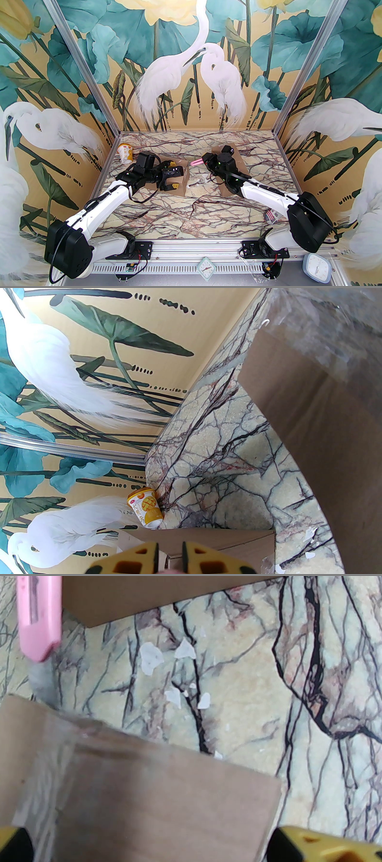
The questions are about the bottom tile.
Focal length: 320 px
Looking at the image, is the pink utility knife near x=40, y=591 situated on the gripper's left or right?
left

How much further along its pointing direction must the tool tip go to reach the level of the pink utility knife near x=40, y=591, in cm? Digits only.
7.5

